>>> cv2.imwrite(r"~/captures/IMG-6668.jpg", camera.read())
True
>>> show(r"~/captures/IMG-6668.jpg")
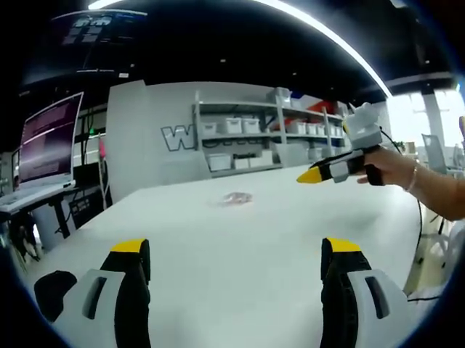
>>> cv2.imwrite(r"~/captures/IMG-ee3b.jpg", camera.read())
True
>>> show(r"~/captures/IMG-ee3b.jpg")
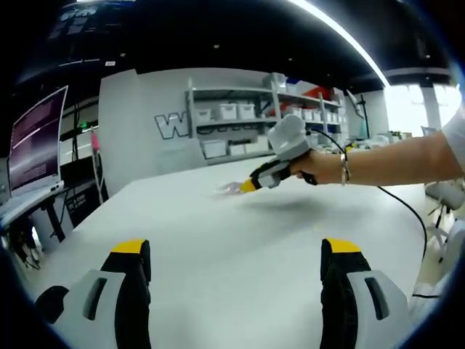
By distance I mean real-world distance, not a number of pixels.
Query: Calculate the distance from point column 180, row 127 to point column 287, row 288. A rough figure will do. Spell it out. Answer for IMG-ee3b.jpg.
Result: one hundred fifteen inches
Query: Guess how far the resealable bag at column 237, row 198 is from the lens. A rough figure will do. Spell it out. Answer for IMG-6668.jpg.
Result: nineteen inches
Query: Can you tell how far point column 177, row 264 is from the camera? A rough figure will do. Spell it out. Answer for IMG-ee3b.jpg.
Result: seven inches
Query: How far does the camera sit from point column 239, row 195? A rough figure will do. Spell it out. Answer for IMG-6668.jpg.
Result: twenty inches
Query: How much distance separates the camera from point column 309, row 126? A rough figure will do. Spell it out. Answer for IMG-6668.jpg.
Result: one hundred twenty-five inches
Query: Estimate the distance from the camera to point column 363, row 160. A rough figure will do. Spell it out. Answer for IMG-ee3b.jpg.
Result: eight inches
